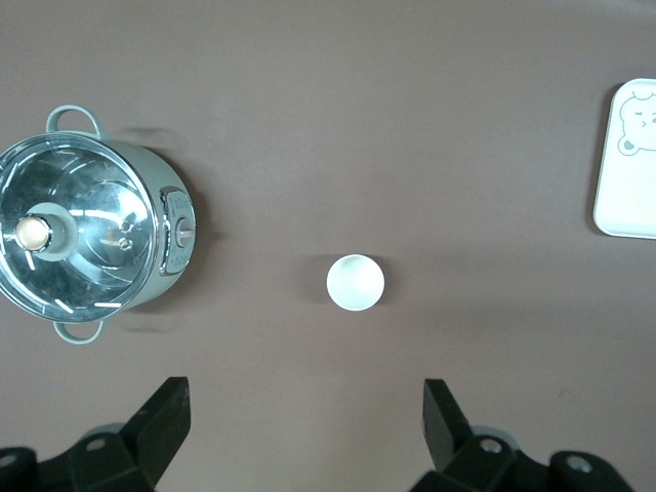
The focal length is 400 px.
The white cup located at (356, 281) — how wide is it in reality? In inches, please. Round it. 3
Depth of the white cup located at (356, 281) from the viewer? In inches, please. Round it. 21
